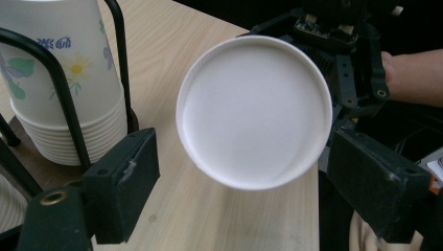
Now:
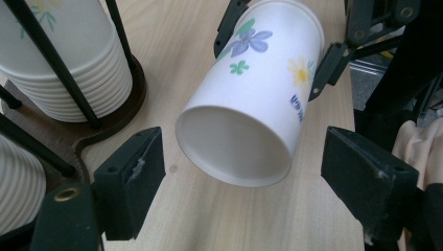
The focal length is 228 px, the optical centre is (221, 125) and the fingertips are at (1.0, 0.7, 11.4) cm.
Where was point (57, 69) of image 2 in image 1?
[71, 123]
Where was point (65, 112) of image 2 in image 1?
[62, 156]
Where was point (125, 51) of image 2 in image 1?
[127, 108]
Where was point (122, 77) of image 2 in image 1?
[120, 131]
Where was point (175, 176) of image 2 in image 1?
[152, 225]
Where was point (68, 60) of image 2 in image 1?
[81, 116]
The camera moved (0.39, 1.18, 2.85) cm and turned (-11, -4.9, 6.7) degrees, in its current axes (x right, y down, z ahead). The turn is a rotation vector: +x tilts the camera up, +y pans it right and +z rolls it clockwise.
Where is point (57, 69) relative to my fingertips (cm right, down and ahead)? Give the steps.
In image 1: (71, 123)
Lens distortion: small
Corrected for the turn = (71, 123) rotated by (11, 4.9, -6.7) degrees = (94, 96)
Shift in x = 94 − 57 = 37 px
Pixels from centre = 94 − 221 = -127 px
Depth = (focal length × move right − pixels from centre × move ahead) ÷ shift = (228 × 0.39 − (-127) × 2.85) ÷ 37 = (88.92 − (-361.95)) ÷ 37 = 450.87 ÷ 37 = 12.2 cm
Right of the camera = (x − centre x) × depth ÷ focal length = (57 − 221) × 12.2 ÷ 228 = -8.8 cm
Down from the camera = (y − centre y) × depth ÷ focal length = (69 − 125) × 12.2 ÷ 228 = -3.0 cm
Offset = (right, down, depth) − fingertips = (-8.8, -3.0, 12.2) − (1.0, 0.7, 11.4) = (-9.8, -3.7, 0.8) cm
If I closed now, would that point be between the fingertips? no
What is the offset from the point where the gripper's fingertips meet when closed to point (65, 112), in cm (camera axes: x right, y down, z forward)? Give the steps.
In image 1: (62, 156)
Lens distortion: small
Corrected for the turn = (62, 156) rotated by (11, 4.9, -6.7) degrees = (93, 128)
Shift in x = 93 − 65 = 28 px
Pixels from centre = 93 − 221 = -128 px
Depth = (focal length × move right − pixels from centre × move ahead) ÷ shift = (228 × 0.39 − (-128) × 2.85) ÷ 28 = (88.92 − (-364.8)) ÷ 28 = 453.72 ÷ 28 = 16.2 cm
Right of the camera ≈ -11.3 cm
Down from the camera ≈ -1.0 cm
Offset = (right, down, depth) − fingertips = (-11.3, -1.0, 16.2) − (1.0, 0.7, 11.4) = (-12.3, -1.7, 4.8) cm
If I closed now, would that point be between the fingertips? no
